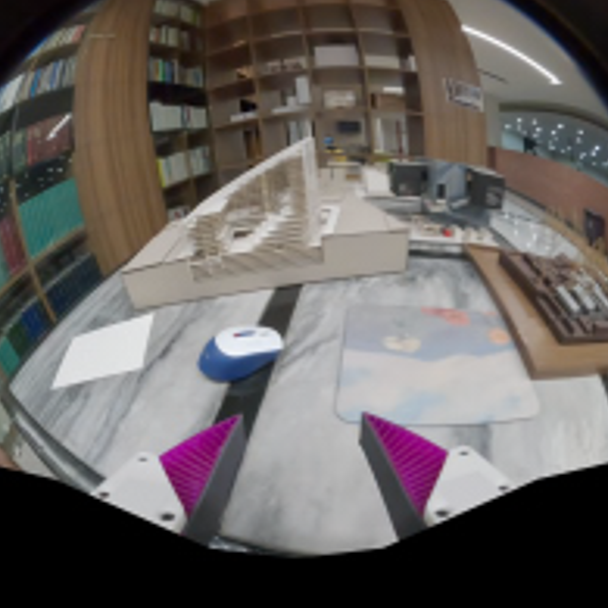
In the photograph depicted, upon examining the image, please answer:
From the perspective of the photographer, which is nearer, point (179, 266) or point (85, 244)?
point (179, 266)

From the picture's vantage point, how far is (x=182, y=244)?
498 millimetres

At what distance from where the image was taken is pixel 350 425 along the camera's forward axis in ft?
0.808

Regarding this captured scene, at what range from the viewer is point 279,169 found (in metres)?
0.478

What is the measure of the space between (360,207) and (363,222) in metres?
0.141

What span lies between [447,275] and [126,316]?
638 mm

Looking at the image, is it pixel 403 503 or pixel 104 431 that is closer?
pixel 403 503

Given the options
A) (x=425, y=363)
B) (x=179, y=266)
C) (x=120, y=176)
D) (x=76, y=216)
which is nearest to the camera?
(x=425, y=363)

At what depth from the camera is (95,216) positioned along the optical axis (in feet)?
3.904

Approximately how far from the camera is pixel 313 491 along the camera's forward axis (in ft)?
0.626

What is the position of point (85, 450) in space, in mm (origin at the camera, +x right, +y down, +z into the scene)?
(-259, 173, 203)

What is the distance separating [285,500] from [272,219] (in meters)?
0.435

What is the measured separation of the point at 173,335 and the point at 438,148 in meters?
2.787

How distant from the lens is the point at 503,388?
0.247 m

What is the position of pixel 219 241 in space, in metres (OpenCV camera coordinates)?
(-0.138, -0.104, 0.429)

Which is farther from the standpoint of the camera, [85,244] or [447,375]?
[85,244]

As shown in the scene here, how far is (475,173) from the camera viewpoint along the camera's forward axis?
52.1 centimetres

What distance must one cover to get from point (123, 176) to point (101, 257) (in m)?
0.571

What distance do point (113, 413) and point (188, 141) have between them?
3.175 meters

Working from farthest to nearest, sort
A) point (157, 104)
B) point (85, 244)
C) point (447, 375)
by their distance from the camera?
point (157, 104), point (85, 244), point (447, 375)

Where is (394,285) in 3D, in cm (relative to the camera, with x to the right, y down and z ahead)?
(16.1, -3.4, 46.6)

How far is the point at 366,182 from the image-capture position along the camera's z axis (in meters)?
1.205

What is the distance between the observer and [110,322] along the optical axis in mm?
443
